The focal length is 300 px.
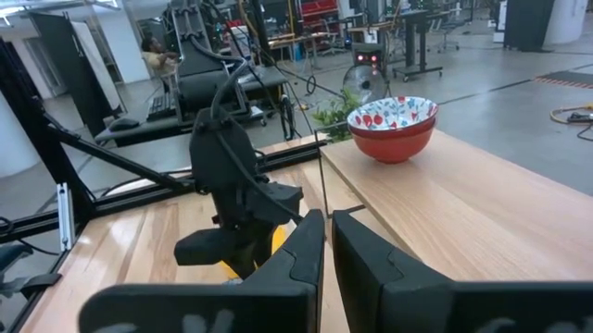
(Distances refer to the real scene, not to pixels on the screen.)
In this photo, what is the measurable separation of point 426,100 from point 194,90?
307 millimetres

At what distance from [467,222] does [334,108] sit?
0.523 m

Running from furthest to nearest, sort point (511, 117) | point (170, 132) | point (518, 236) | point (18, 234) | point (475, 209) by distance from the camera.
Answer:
point (511, 117)
point (170, 132)
point (18, 234)
point (475, 209)
point (518, 236)

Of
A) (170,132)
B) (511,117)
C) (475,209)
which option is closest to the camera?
(475,209)

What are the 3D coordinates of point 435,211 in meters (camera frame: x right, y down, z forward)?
(0.146, 0.045, 0.318)

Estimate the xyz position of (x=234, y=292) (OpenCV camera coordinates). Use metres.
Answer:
(-0.008, 0.015, 0.036)

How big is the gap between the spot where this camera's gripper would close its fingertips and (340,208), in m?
0.499

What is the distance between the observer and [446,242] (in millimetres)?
276

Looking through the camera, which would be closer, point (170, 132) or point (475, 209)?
point (475, 209)

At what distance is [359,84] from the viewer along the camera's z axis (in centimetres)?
376.2

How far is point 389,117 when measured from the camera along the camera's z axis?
1.514ft

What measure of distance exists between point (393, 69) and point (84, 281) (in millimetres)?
5187

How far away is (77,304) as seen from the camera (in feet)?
1.564

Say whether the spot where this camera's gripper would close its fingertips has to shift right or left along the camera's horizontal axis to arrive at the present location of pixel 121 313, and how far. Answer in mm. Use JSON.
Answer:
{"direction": "left", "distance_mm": 32}

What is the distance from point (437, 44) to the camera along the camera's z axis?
5686mm

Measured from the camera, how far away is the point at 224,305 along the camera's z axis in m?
0.036

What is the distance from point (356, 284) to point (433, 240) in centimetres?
23.7

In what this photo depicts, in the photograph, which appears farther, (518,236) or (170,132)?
(170,132)

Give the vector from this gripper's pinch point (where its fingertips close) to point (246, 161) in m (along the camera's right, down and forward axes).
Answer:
(-0.061, -0.025, 0.187)

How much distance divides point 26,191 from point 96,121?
1.031m

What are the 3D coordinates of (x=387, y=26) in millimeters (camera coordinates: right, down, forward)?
(1391, -2214, 4665)

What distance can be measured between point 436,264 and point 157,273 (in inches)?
17.81

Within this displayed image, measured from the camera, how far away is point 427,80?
462.3 cm

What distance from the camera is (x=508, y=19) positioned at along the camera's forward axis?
16.528 feet

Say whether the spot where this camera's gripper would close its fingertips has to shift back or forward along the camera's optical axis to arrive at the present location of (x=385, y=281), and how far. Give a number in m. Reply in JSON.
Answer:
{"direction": "back", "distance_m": 0.050}

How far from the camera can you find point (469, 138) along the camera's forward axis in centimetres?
273.2

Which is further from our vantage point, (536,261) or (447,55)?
(447,55)
